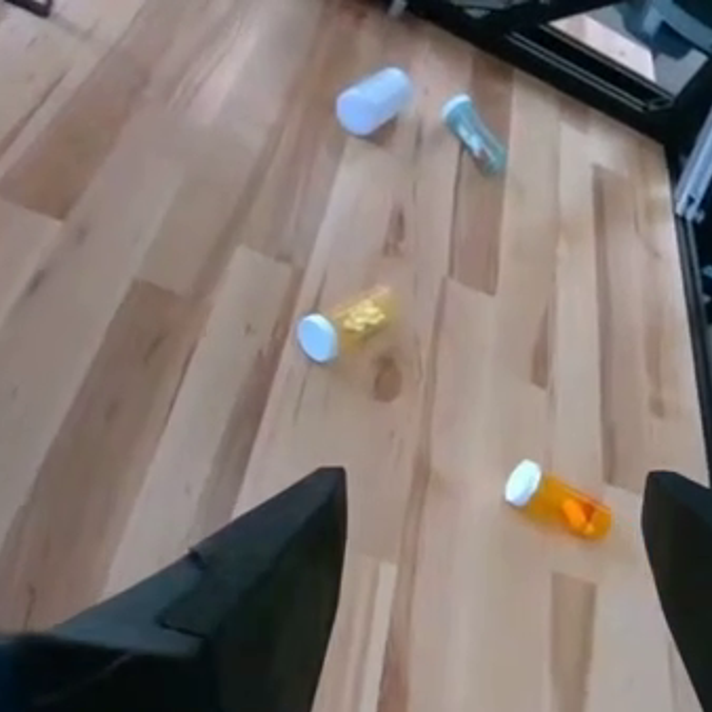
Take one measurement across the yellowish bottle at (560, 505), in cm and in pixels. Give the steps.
True size ≈ 6.9 cm
Edge pixels: (509, 475), (605, 533)
Size in pixels = √((605 − 509)² + (533 − 475)²) = 112 px
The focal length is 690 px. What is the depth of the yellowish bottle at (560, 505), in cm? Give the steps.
Depth = focal length × true size / size in pixels = 690 × 6.9 / 112 = 42.5 cm
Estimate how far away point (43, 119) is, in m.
0.40
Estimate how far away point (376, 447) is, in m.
0.39
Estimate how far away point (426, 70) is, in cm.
59.5
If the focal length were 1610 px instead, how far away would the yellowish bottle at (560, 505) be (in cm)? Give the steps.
Depth = focal length × true size / size in pixels = 1610 × 6.9 / 112 = 99.2 cm
